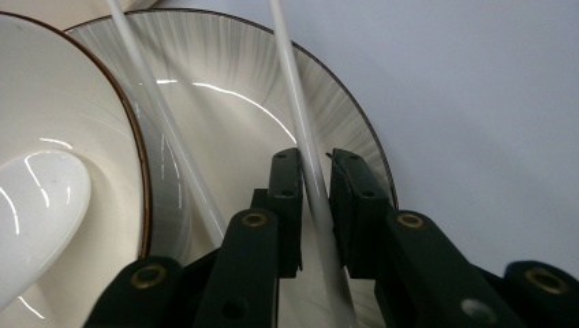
Q: From where this photo was taken, how far away is pixel (566,105) in centimeters?
A: 14.6
Q: what is distance of the spoon at (33,205) to the camera
(Unit: centimeters)
A: 10.6
Q: What's the depth of the grey-rimmed plate at (328,103) in this frame in centimeters?
A: 11.9
